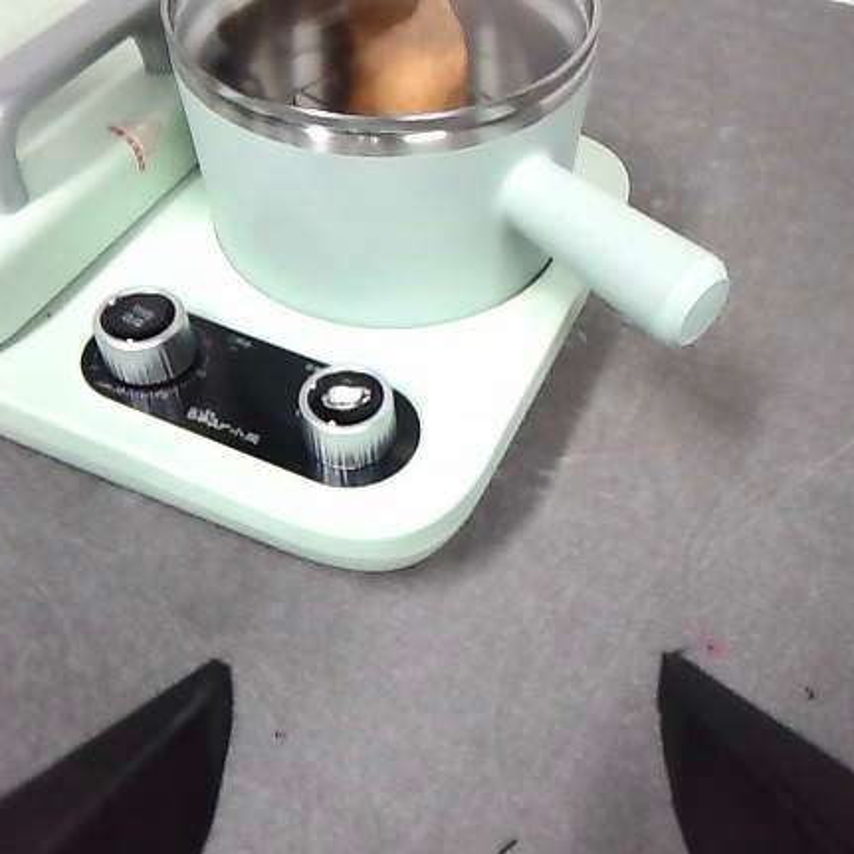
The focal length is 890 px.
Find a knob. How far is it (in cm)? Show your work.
Position in the image: (143, 335)
Endpoints: (123, 291), (168, 382)
Size in the image = √((168 - 123)² + (382 - 291)²) = 102 px
True size ≈ 3.8 cm
Depth = focal length × true size / size in the image = 890 × 3.8 / 102 = 33.2 cm
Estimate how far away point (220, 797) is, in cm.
29.8
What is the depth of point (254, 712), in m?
0.316
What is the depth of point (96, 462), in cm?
32.9
